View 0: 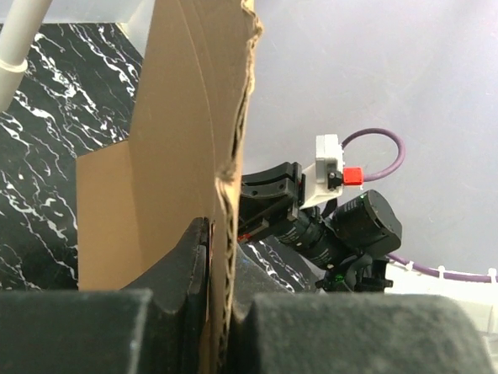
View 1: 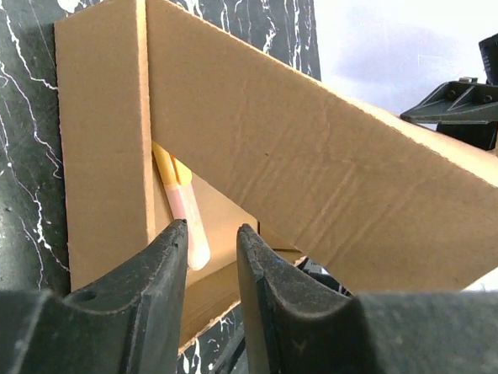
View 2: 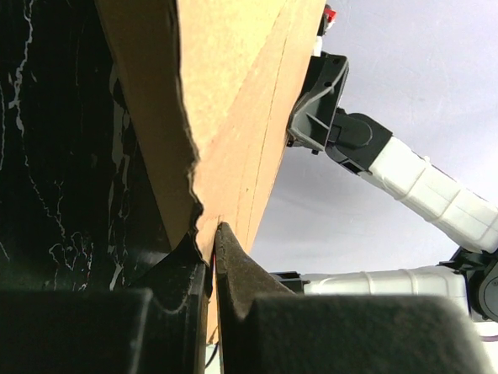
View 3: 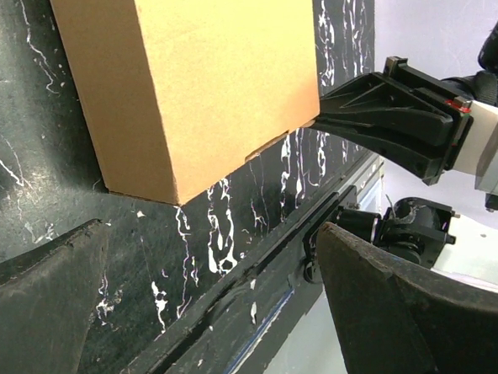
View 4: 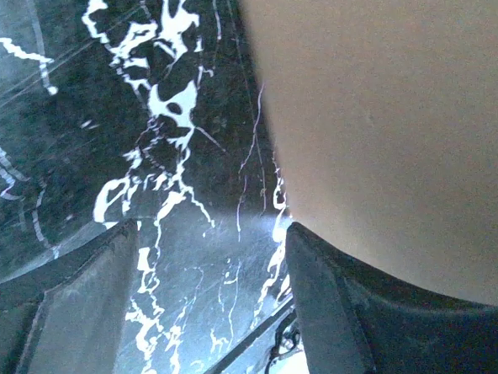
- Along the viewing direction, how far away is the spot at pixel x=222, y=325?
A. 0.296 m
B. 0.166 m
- A
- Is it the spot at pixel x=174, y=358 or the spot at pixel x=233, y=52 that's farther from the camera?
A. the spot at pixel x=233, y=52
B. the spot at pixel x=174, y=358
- B
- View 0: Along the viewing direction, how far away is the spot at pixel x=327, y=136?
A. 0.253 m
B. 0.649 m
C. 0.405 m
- C
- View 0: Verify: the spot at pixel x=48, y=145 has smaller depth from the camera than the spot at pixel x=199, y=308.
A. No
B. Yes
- A
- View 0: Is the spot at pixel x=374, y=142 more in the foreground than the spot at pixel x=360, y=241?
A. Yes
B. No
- B
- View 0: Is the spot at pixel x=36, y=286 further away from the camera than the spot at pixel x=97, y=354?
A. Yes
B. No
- A
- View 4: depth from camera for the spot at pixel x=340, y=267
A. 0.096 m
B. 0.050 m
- A
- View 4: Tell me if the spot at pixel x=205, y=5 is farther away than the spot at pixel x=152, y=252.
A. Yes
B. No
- B
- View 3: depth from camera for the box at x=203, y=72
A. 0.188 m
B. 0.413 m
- A
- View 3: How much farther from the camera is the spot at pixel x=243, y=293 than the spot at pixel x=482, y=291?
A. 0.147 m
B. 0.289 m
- B
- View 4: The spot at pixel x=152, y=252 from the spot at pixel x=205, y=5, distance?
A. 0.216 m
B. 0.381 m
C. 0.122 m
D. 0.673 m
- C
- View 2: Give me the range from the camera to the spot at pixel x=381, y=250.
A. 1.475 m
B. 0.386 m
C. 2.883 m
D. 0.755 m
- D
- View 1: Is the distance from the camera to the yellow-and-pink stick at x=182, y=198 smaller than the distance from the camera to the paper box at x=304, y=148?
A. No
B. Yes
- A
